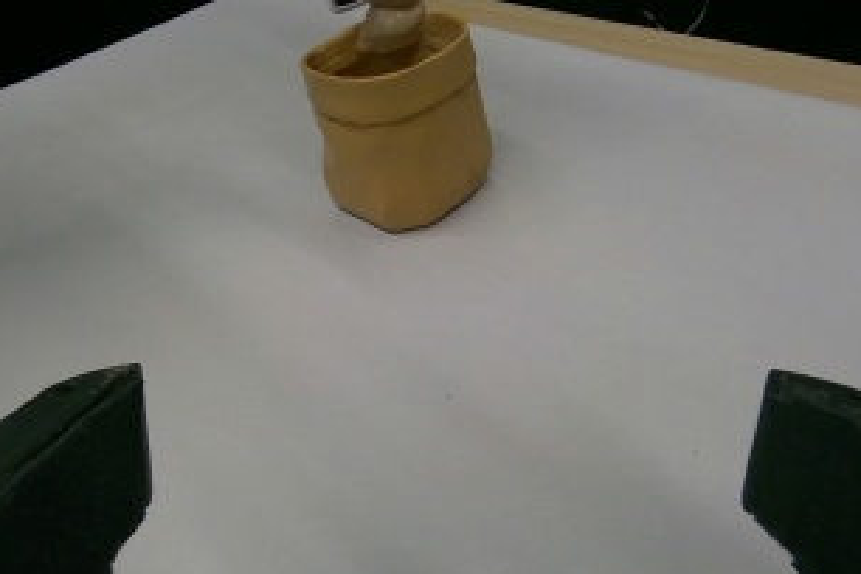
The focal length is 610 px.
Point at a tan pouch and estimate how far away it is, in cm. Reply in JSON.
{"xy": [400, 111], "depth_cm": 25.3}
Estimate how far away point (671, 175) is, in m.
0.296
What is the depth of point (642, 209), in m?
0.282
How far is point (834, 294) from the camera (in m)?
0.229
